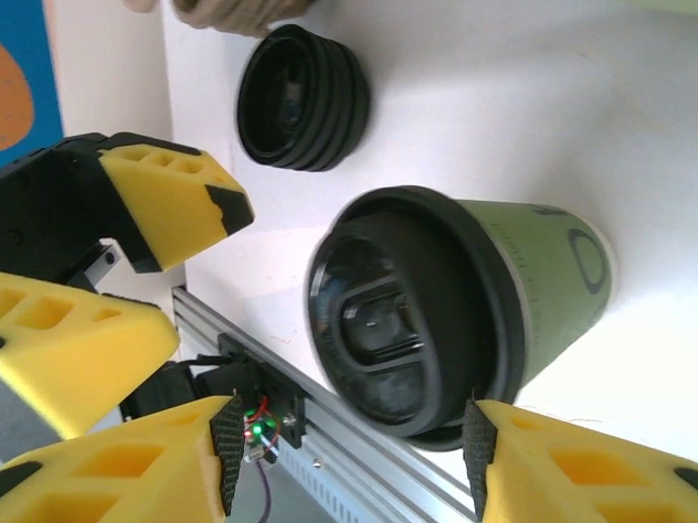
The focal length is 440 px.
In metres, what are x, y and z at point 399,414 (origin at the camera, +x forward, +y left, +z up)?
(0.135, -0.016, -0.048)

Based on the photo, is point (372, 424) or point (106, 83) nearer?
point (372, 424)

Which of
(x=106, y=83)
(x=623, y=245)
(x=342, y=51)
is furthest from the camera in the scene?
(x=106, y=83)

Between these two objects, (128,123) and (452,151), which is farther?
(128,123)

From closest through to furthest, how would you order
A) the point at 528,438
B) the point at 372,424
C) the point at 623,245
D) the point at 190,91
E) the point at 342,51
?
1. the point at 528,438
2. the point at 372,424
3. the point at 623,245
4. the point at 342,51
5. the point at 190,91

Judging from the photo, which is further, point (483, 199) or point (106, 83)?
point (106, 83)

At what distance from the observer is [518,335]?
0.12 meters

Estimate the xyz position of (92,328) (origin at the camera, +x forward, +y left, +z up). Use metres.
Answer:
(0.107, 0.064, -0.017)

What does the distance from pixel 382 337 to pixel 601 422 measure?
0.14 metres

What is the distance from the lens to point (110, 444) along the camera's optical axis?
70 mm

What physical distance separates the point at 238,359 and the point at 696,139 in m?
0.48

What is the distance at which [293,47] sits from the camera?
278mm

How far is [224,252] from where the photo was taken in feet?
1.77

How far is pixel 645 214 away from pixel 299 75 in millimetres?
217

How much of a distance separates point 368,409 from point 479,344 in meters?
0.05

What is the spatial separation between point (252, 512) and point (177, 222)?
0.51m

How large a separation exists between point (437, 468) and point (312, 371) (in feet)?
0.51

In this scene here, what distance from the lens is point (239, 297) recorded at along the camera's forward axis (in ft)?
1.72

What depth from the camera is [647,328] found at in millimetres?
184

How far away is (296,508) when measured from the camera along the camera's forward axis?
49.4cm

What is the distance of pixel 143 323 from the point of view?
113 millimetres

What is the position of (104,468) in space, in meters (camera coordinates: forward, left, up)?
(0.068, 0.039, -0.033)

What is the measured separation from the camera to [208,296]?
0.61 metres
